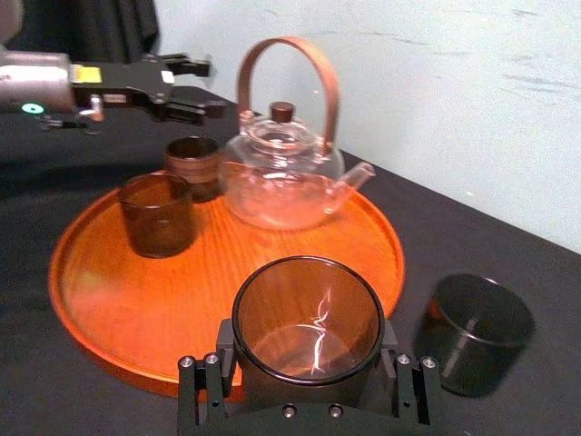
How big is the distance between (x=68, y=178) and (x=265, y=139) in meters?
0.291

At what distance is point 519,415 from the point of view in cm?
23.9

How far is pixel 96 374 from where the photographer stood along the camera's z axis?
0.809 feet

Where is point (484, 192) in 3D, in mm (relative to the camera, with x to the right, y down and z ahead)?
(248, -41, 460)

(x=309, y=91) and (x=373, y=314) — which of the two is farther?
(x=309, y=91)

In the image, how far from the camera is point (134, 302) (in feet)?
0.971

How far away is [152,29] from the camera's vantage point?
0.927 m

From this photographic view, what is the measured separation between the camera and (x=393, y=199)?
47.2 centimetres

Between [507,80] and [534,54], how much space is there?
0.033 meters

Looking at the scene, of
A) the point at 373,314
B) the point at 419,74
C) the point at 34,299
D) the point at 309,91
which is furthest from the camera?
the point at 309,91

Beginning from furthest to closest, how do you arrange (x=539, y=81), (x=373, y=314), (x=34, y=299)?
(x=539, y=81)
(x=34, y=299)
(x=373, y=314)

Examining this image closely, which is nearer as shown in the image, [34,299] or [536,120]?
[34,299]

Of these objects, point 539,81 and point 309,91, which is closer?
point 539,81

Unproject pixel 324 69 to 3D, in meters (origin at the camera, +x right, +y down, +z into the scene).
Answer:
(0.029, -0.138, 0.319)

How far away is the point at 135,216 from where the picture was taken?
31.6cm

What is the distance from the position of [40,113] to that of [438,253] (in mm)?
433

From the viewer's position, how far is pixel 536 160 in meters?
0.403

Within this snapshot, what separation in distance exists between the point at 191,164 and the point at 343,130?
296mm

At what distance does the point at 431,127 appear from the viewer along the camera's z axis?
483 mm

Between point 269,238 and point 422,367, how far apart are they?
9.78 inches

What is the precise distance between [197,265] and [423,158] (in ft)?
1.146

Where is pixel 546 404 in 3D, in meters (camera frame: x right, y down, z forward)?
(0.177, 0.126, 0.247)

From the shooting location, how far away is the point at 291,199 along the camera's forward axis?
36.6 centimetres
